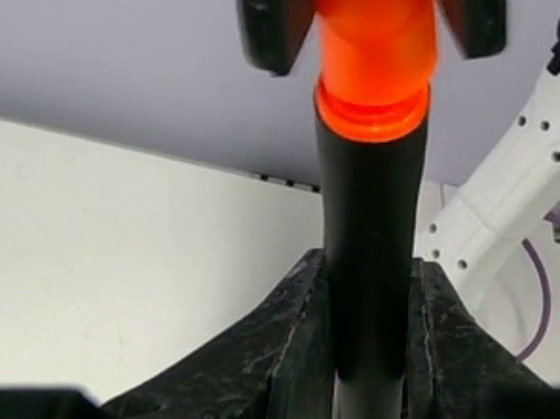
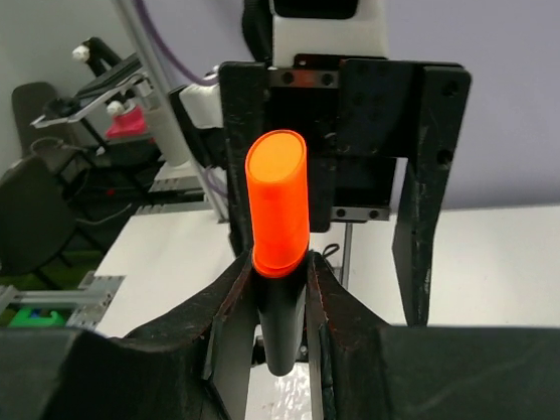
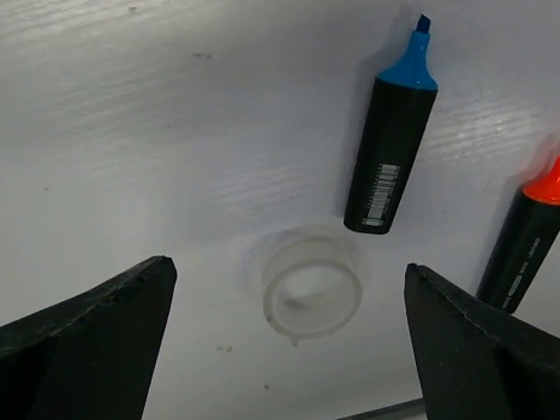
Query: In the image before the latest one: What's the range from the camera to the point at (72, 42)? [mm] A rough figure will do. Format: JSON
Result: {"result_mm": 2155}
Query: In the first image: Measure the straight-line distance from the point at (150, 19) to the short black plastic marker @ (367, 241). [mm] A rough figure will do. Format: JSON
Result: {"result_mm": 669}
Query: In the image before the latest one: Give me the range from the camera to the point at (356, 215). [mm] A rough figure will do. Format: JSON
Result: {"result_mm": 236}
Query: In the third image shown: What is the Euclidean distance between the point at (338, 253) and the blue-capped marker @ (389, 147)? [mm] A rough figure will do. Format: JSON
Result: {"result_mm": 66}
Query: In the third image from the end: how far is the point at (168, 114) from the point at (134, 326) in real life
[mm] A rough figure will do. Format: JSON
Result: {"result_mm": 265}
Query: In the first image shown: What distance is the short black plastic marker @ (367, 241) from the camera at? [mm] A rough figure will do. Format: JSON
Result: {"result_mm": 121}
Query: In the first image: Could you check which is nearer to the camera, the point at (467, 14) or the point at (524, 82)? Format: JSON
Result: {"result": "point at (467, 14)"}
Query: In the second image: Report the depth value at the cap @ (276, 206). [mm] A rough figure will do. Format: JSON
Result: {"result_mm": 102}
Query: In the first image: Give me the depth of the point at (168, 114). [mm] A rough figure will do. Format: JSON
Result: {"result_mm": 826}
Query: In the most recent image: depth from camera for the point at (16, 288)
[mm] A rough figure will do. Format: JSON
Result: {"result_mm": 243}
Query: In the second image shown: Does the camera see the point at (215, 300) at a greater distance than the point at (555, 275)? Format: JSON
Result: {"result": false}
